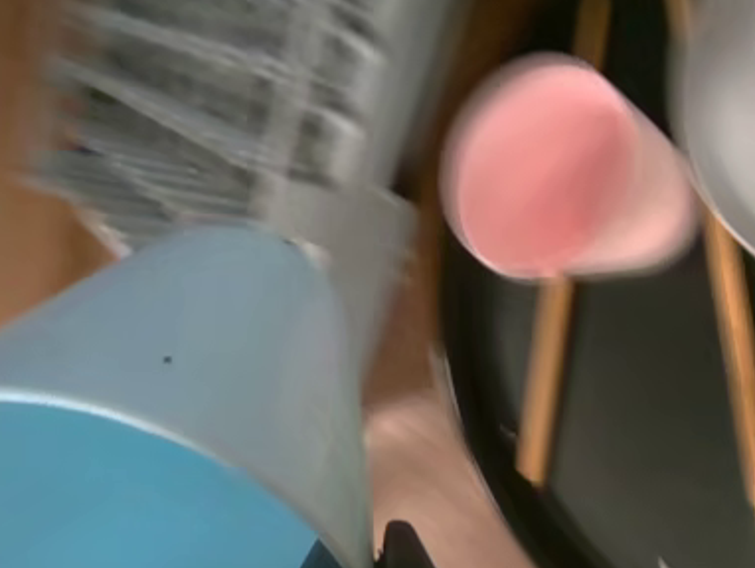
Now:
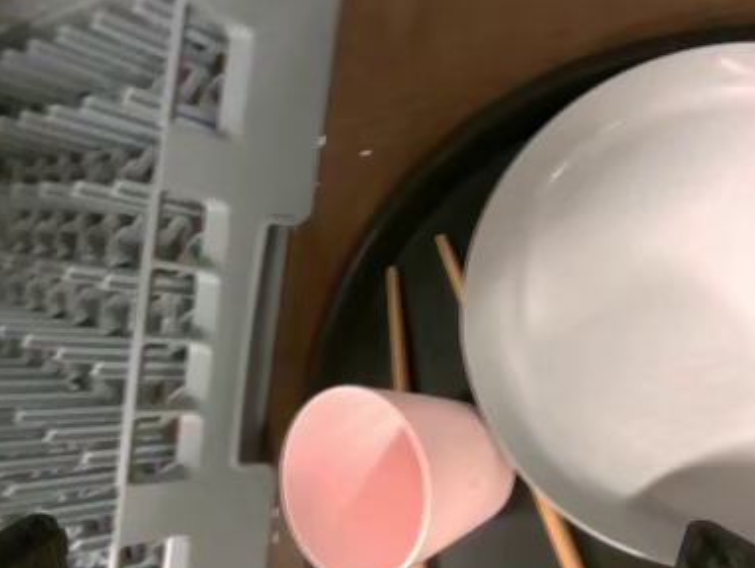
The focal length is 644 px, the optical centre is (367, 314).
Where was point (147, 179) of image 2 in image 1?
out of view
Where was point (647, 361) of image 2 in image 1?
out of view
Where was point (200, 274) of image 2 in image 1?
out of view
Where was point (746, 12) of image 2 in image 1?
out of view
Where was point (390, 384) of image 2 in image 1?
hidden
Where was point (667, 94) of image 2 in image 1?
out of view
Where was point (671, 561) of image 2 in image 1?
out of view
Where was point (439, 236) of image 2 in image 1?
out of view
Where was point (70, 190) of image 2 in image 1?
out of view
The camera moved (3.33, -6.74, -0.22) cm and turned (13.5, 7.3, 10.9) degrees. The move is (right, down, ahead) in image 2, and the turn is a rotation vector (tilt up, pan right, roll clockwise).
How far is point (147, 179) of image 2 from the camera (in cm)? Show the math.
In image 1: out of view, so can't triangulate
Estimated depth ~ 51.2 cm
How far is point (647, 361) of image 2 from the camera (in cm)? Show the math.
In image 1: out of view, so can't triangulate
Estimated depth ~ 25.5 cm
